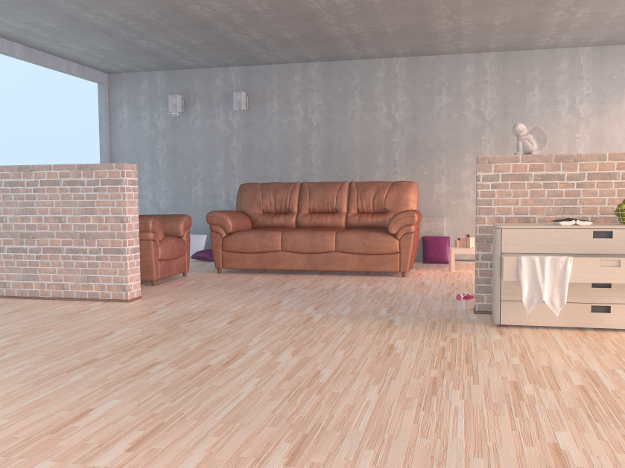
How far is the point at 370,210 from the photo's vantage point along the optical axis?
721 cm

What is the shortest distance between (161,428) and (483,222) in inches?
111

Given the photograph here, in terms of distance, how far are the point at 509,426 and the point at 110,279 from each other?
3575mm

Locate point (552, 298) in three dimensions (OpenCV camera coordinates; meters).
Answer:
(1.34, 0.36, 3.68)

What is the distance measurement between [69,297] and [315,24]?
346 cm

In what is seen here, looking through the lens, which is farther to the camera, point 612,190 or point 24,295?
point 24,295

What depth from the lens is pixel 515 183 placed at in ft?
14.2

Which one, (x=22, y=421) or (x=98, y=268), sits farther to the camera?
(x=98, y=268)

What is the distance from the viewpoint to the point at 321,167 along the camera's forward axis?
27.4ft

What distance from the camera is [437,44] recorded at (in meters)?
7.37

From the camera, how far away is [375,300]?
16.4 ft

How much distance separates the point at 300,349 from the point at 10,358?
145 centimetres

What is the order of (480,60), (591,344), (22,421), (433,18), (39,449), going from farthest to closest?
(480,60) > (433,18) > (591,344) > (22,421) > (39,449)

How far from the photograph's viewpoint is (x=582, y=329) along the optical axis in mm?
3907

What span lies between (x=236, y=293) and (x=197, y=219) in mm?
3508

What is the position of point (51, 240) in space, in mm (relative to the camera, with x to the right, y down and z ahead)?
(-2035, 53, 5138)

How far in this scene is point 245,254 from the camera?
6.81 meters

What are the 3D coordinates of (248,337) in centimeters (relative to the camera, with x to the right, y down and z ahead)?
(-36, 59, 373)

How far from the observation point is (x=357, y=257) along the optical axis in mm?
6539

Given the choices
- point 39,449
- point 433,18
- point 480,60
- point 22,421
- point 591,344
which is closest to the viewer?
point 39,449

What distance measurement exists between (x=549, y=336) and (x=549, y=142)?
457cm

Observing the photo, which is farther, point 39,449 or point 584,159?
point 584,159

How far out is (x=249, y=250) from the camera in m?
6.77
